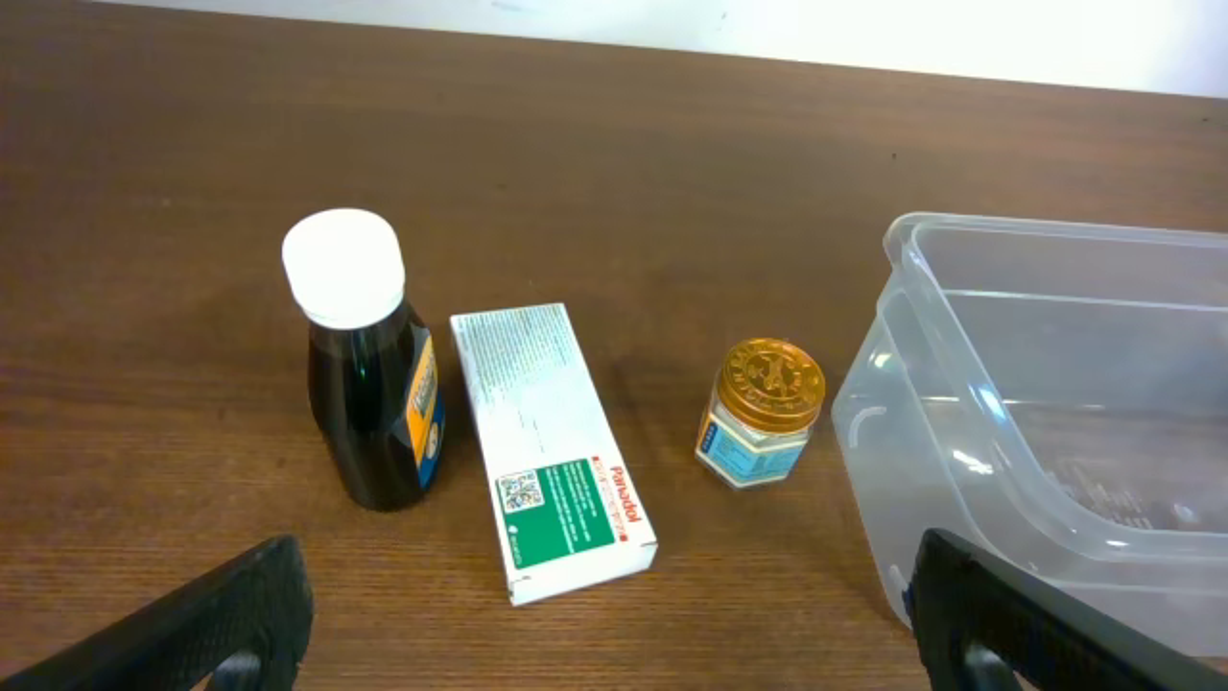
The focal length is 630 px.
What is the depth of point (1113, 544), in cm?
14.7
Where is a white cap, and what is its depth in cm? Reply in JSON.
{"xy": [346, 267], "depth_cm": 17.0}
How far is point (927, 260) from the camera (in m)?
0.234
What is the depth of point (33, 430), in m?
0.242
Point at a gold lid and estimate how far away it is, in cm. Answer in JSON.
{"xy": [762, 411], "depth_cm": 22.5}
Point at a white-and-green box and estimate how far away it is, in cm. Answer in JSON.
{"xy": [551, 455], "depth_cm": 22.6}
